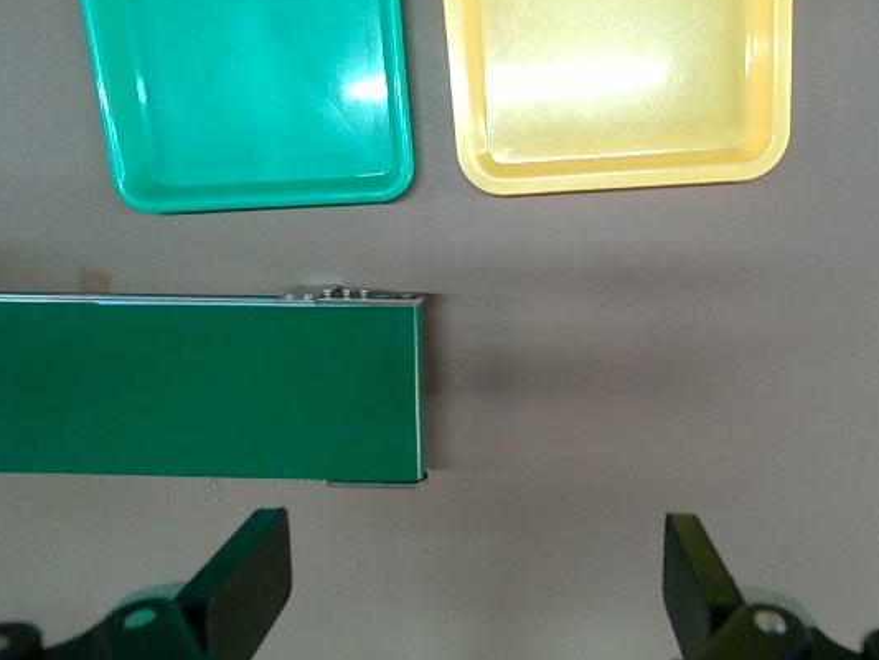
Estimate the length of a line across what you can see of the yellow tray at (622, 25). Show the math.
True size ≈ 26.7 cm
Opposite edges: (449, 46), (790, 46)
Size in the image = 790 − 449 = 341 px
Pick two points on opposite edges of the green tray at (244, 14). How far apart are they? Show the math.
True size ≈ 25.2 cm
Opposite edges: (92, 56), (401, 41)
Size in the image = √((401 − 92)² + (56 − 41)²) = 309 px
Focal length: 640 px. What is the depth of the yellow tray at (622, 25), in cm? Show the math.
Distance from the camera = focal length × true size ÷ size in the image = 640 × 26.7 ÷ 341 = 50.1 cm
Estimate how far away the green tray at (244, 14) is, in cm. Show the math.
Distance from the camera = focal length × true size ÷ size in the image = 640 × 25.2 ÷ 309 = 52.2 cm
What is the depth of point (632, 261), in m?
0.55
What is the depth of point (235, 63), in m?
0.53
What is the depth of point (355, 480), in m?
0.53
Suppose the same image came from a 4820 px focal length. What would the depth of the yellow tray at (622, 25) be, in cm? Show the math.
Distance from the camera = focal length × true size ÷ size in the image = 4820 × 26.7 ÷ 341 = 377.4 cm
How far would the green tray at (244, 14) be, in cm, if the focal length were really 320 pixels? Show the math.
Distance from the camera = focal length × true size ÷ size in the image = 320 × 25.2 ÷ 309 = 26.1 cm
